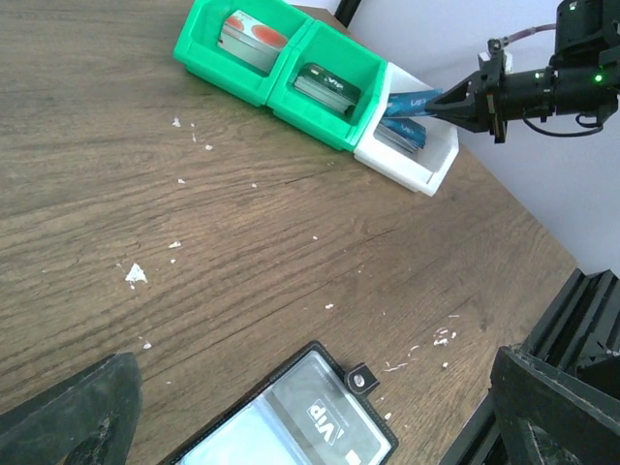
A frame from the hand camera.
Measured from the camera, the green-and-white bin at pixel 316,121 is 46.4 cm away.
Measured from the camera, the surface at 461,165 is 64.1 cm away.
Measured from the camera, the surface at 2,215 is 27.7 cm away.
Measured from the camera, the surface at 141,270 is 29.8 cm away.
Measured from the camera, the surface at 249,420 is 25.7 cm away.
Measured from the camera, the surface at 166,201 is 34.6 cm away.
